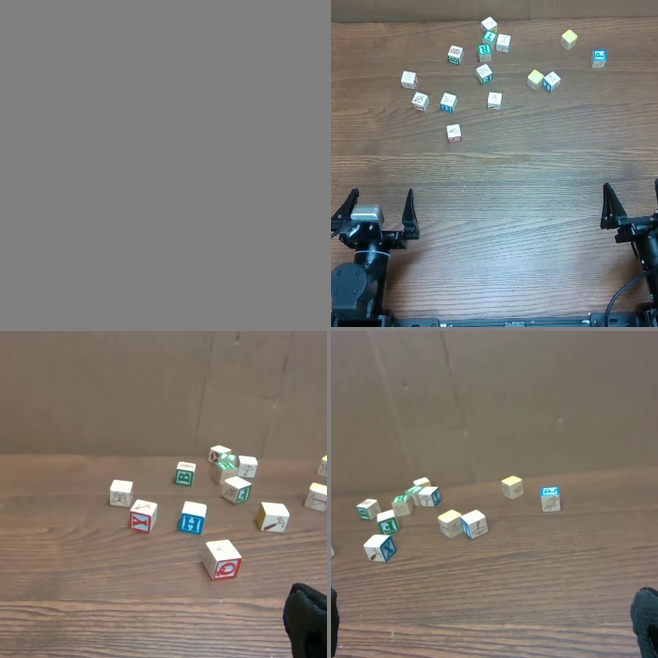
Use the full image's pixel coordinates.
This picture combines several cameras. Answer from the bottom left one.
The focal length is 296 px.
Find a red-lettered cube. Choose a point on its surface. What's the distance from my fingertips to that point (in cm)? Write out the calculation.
Where the fingertips would meet: at (125, 599), depth ≈ 9.5 cm
Red-lettered cube: at (223, 559), depth ≈ 31.2 cm
Ahead = object depth - fingertip depth = 31.2 - 9.5 = 21.7 cm
Right of the fingertips ≈ 10.1 cm
Down from the fingertips ≈ 3.4 cm
Straight-line distance = √(ahead² + right² + down²) = √(21.7² + 10.1² + 3.4²) = 24.2 cm
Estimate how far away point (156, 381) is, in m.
0.561
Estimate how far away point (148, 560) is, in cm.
34.9
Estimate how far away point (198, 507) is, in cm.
39.5
